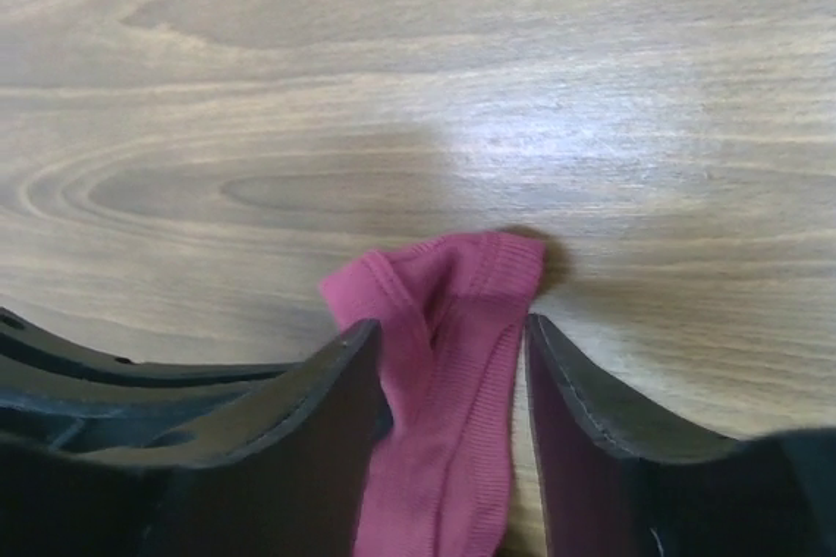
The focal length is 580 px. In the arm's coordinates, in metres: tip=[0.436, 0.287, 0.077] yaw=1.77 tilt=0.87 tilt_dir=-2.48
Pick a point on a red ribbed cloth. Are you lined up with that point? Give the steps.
Red ribbed cloth: at (451, 296)
Where the gripper would land, going straight down: (504, 307)
Gap right in the image ≈ -0.016 m
Gap up in the image ≈ 0.003 m
Image right, in the arm's axes = (cos(yaw), sin(yaw)) = (cos(1.77), sin(1.77)) = (-0.198, 0.980)
Image up, in the arm's axes = (-sin(yaw), cos(yaw)) = (-0.980, -0.198)
Move = gap right × image right + gap up × image up = -0.016 × (-0.198, 0.980) + 0.003 × (-0.980, -0.198) = (0.000, -0.016) m
New position = tip + move = (0.436, 0.287) + (0.000, -0.016) = (0.436, 0.271) m
Distance to move = √(0.000² + (-0.016)²) = 0.016 m
Lined up (within 0.02 m)? 0.016 < 0.02, so yes
